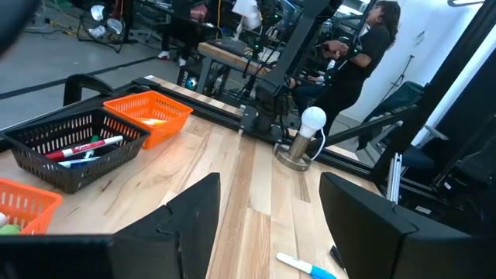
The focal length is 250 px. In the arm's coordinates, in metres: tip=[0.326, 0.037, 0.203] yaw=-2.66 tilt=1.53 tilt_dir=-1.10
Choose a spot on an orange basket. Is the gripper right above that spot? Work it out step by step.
Orange basket: at (29, 204)
Going straight down, the gripper lands: below the picture
Offset right in the picture ≈ -0.196 m
Offset up in the picture ≈ 0.115 m
Picture right, in the arm's axes = (cos(yaw), sin(yaw)) = (cos(-2.66), sin(-2.66)) = (-0.886, -0.463)
Picture up, in the arm's axes = (-sin(yaw), cos(yaw)) = (0.463, -0.886)
Move = offset right × picture right + offset up × picture up = -0.196 × (-0.886, -0.463) + 0.115 × (0.463, -0.886) = (0.227, -0.011) m
Goal = tip + move = (0.326, 0.037) + (0.227, -0.011) = (0.553, 0.026) m
Distance to move = √(0.227² + (-0.011)²) = 0.227 m
Lined up (within 0.02 m)? 0.227 ≥ 0.02, so no
